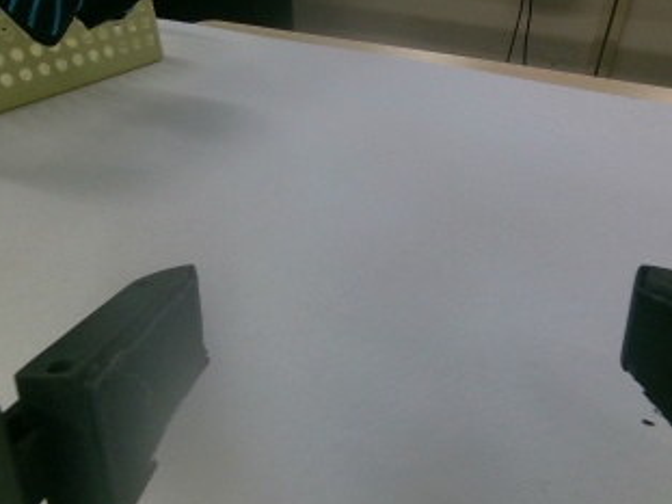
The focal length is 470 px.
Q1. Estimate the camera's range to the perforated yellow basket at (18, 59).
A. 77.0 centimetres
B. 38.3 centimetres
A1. B. 38.3 centimetres

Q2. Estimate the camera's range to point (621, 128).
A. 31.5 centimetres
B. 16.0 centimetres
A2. A. 31.5 centimetres

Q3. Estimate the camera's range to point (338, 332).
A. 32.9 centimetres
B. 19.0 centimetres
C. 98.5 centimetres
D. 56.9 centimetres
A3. B. 19.0 centimetres

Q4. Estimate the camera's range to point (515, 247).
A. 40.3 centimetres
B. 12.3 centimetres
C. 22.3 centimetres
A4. C. 22.3 centimetres

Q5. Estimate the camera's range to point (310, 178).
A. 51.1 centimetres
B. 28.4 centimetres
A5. B. 28.4 centimetres

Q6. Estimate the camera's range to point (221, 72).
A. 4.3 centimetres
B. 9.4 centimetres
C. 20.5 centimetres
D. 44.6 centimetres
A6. D. 44.6 centimetres

